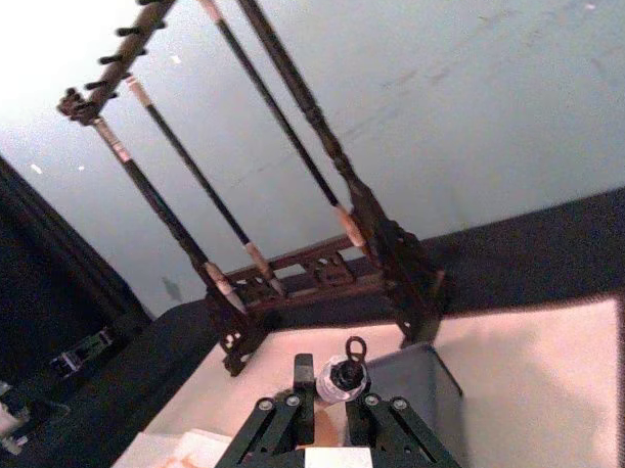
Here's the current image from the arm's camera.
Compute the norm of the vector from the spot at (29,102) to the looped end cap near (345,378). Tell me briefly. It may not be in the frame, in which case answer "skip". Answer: That's roughly 936 mm.
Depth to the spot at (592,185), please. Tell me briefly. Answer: Roughly 380 mm.
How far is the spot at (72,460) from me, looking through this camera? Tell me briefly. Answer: It's about 562 mm away.
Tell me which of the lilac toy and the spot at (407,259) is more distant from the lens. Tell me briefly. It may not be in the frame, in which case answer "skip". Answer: skip
